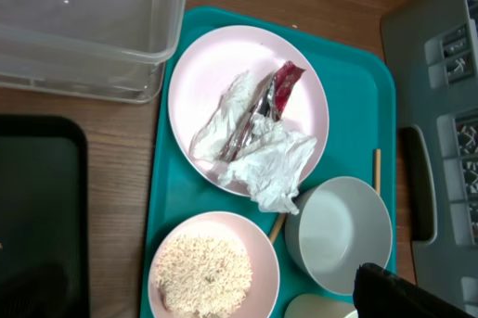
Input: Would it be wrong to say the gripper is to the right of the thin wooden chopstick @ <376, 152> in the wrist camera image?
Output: yes
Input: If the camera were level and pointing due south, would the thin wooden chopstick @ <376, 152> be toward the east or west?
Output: west
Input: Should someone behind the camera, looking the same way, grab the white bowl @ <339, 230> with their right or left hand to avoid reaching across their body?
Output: right
